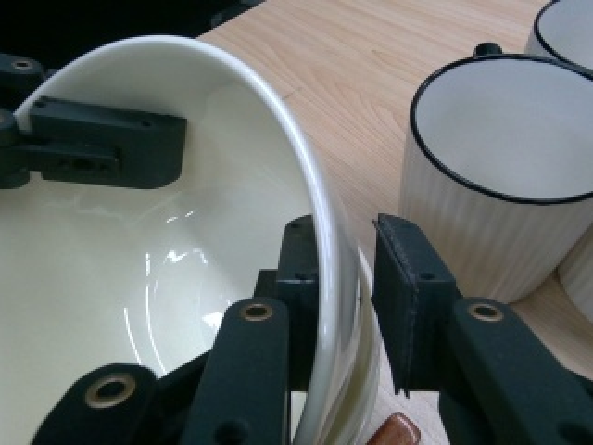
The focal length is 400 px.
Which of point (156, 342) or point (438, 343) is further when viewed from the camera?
point (156, 342)

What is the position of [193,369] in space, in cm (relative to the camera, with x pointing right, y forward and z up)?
(-1.7, 6.7, -2.4)

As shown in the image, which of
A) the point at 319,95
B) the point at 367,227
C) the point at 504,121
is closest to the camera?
the point at 504,121

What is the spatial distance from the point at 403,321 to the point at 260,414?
0.126 ft

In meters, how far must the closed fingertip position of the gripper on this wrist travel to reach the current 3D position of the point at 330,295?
0.039

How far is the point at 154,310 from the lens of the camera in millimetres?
183

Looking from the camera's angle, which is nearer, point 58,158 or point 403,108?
point 58,158

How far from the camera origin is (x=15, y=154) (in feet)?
0.304

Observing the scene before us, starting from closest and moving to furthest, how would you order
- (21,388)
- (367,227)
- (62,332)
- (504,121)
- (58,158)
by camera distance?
1. (58,158)
2. (21,388)
3. (62,332)
4. (504,121)
5. (367,227)

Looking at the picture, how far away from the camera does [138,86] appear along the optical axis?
117 mm

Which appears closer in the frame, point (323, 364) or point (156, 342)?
point (323, 364)

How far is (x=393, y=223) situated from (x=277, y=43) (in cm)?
33.9

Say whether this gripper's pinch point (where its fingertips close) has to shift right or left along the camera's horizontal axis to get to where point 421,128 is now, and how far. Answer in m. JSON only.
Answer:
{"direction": "right", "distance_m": 0.043}

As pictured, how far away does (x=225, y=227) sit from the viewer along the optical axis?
0.178m

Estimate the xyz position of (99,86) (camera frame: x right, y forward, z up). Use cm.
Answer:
(-5.5, 11.4, 3.8)

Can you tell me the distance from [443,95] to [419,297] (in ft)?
0.465

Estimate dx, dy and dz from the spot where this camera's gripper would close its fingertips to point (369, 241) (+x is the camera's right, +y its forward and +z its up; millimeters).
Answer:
(31, 133, -5)

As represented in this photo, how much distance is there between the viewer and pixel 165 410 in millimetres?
61

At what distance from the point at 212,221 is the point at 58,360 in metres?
0.081

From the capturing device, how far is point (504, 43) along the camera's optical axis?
1.124 feet

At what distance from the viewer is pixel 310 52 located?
374 mm

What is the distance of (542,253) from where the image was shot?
16.0 centimetres

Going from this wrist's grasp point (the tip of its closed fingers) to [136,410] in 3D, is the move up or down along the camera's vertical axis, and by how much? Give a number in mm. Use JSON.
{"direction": "down", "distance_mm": 18}

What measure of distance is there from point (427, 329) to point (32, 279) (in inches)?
6.20

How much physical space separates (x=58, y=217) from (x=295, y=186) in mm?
98

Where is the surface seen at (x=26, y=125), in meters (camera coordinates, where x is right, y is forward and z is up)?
(-0.063, 0.096, 0.023)

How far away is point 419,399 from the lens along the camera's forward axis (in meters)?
0.189
